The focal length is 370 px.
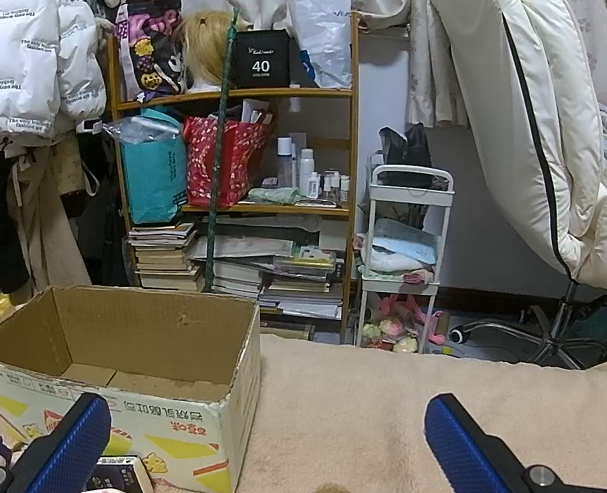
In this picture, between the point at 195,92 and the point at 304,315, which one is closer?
the point at 195,92

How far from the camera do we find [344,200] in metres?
1.049

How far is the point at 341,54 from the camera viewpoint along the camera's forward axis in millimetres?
882

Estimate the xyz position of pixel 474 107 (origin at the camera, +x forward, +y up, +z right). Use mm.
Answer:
(865, 373, 451)

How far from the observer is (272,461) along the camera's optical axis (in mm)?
292

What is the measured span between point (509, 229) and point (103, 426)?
1.409 meters

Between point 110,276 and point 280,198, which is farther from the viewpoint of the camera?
point 110,276

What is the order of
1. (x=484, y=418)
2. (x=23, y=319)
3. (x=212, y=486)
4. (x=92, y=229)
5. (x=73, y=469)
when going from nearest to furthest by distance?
(x=73, y=469) → (x=212, y=486) → (x=23, y=319) → (x=484, y=418) → (x=92, y=229)

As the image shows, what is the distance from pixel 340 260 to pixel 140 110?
74.2cm

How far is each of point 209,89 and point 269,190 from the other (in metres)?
0.343

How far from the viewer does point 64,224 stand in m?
0.978

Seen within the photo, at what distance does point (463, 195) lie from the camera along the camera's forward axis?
1.222 metres

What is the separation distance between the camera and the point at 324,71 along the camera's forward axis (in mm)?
905

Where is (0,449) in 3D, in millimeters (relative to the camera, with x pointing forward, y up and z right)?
(180, -147, -227)

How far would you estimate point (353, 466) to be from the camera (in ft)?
0.951

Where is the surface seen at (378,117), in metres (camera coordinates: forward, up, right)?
(1.177, 0.429, 0.252)

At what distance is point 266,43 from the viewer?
0.888 metres

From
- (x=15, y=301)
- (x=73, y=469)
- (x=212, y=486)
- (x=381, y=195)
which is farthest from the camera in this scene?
(x=15, y=301)

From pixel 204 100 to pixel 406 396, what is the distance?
0.901 metres

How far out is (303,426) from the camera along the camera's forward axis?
334mm

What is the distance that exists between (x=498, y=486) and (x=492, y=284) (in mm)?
1439

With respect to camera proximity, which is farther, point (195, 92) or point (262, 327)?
point (262, 327)

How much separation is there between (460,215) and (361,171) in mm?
417
